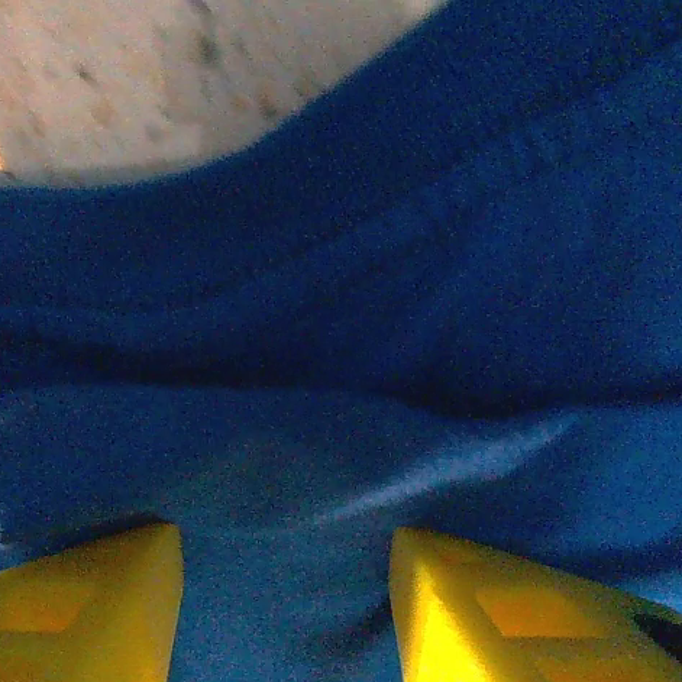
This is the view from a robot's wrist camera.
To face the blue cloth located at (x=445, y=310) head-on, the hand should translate 0.022 m to the right and 0.042 m up.
